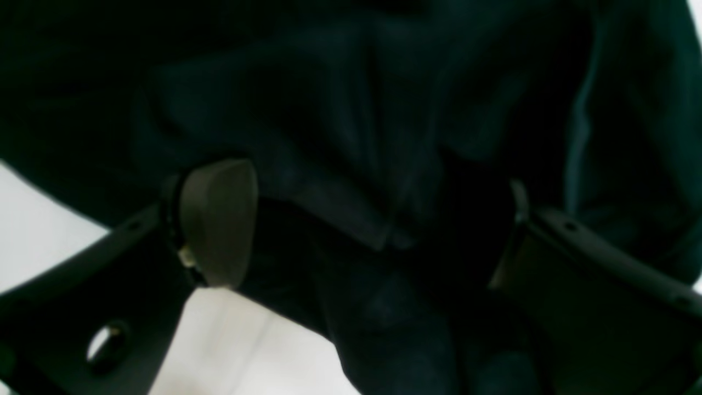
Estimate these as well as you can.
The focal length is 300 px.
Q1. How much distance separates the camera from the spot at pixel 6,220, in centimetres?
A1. 25.5 centimetres

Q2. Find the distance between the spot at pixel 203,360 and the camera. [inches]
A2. 7.6 inches

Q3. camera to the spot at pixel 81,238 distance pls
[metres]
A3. 0.210 metres

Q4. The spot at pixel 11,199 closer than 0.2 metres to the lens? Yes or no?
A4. no

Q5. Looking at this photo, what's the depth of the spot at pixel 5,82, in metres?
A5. 0.166 metres

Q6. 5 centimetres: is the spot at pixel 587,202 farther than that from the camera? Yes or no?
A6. yes

